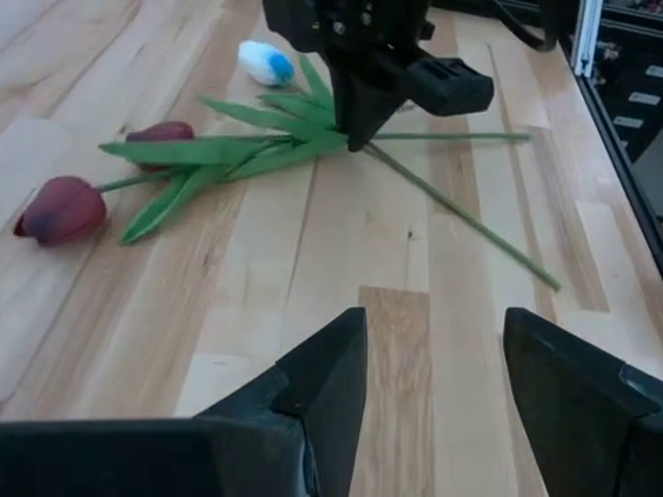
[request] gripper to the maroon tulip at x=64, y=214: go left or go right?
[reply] left
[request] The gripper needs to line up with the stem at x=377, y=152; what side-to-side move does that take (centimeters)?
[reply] left: 2.6 cm
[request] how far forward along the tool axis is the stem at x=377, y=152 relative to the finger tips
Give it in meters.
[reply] 0.285 m
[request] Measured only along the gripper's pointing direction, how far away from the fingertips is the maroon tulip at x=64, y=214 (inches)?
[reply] 6.0 in
